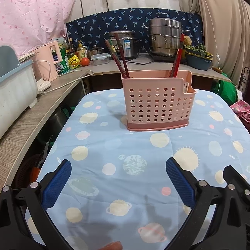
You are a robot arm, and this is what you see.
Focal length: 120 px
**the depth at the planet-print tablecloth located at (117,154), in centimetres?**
27.0 cm.

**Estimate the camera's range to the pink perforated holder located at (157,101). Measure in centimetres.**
26.3 cm.

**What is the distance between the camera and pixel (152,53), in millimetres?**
826 mm.

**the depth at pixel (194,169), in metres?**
0.216 m.

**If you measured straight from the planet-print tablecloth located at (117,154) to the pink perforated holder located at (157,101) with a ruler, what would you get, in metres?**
0.153 m.

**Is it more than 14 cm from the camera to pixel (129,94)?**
Yes.

